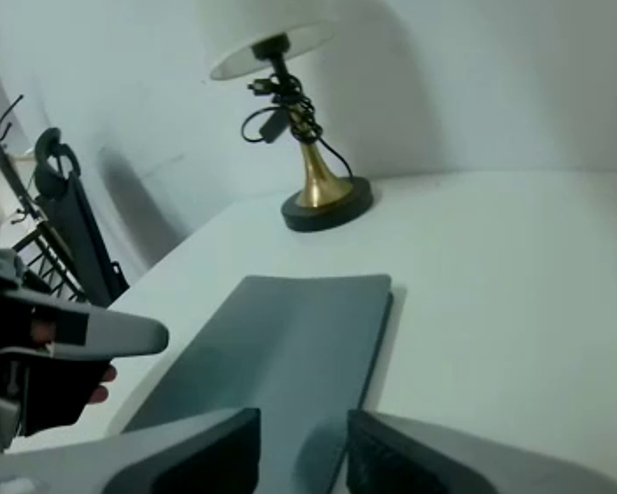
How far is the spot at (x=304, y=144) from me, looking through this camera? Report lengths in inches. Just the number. 13.1
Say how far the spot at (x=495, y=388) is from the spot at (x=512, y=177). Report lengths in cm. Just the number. 30.1
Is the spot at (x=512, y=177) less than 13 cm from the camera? no
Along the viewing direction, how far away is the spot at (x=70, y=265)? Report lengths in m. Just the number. 0.943
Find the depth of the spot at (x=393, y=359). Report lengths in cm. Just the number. 15.2
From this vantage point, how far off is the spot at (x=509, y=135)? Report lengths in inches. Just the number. 11.7
